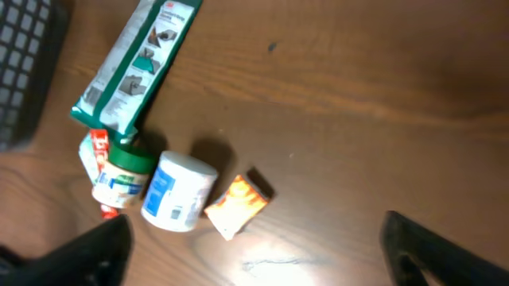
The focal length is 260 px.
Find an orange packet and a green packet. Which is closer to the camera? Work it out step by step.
Orange packet: pixel (242, 201), depth ≈ 32.7 cm
Green packet: pixel (121, 90), depth ≈ 43.0 cm
Compare the depths: 32.7 < 43.0
Closer to the camera: orange packet
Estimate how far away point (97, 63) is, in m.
0.503
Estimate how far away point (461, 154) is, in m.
0.278
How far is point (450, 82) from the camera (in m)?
0.290
